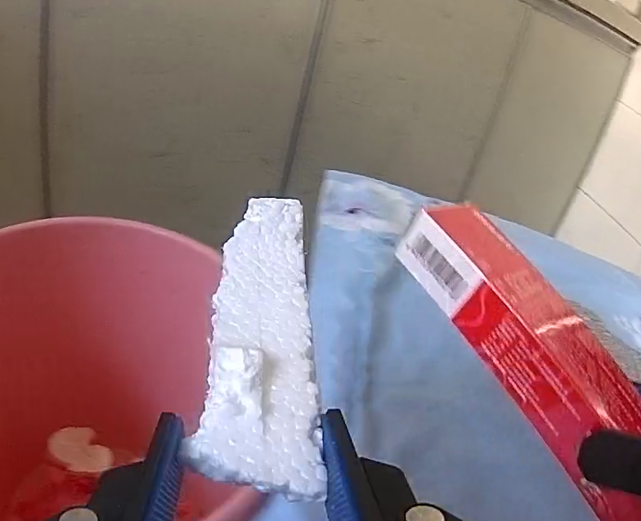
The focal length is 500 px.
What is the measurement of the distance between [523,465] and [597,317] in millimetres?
201

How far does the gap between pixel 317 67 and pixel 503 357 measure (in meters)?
0.681

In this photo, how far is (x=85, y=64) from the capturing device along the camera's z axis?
2.015 feet

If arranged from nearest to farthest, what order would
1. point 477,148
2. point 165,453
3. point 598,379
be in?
point 165,453 → point 598,379 → point 477,148

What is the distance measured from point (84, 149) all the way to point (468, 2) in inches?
26.47

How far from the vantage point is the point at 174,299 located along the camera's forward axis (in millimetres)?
318

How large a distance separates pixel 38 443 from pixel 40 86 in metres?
0.512

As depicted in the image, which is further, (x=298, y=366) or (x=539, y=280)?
(x=539, y=280)

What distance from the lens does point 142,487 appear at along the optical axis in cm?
8.4

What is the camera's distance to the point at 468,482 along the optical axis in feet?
0.746

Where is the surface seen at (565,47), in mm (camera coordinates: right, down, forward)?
(509, -437, 876)

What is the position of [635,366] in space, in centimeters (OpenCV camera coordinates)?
(26.4, 8.0, 35.1)

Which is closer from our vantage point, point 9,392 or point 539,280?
point 539,280

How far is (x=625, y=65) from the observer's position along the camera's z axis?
95.6 centimetres

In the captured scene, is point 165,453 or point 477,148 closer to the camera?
point 165,453

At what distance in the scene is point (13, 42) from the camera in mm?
548

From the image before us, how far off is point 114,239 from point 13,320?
8.9 cm

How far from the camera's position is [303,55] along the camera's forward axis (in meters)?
0.728

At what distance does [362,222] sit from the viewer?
0.384 metres

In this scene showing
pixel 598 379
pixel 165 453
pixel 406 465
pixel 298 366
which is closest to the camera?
pixel 165 453

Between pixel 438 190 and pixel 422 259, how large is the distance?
860 millimetres

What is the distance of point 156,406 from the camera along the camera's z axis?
36.8 centimetres

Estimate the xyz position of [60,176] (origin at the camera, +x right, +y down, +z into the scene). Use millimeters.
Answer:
(-399, -138, 699)
